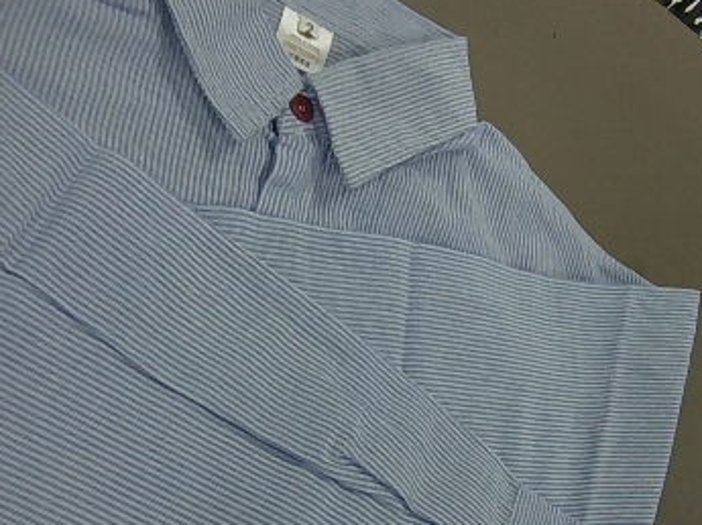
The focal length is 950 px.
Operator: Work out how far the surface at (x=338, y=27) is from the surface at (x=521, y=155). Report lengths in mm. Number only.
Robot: 124
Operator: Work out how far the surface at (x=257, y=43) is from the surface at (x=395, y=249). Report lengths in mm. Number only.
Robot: 107
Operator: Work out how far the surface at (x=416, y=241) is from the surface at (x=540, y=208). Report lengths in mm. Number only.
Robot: 92
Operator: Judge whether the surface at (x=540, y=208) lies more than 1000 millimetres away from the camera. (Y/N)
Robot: N
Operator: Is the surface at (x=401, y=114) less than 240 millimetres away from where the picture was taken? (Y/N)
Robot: N
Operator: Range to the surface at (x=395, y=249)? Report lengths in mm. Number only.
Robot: 430
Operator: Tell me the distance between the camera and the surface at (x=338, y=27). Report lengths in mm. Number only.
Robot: 447
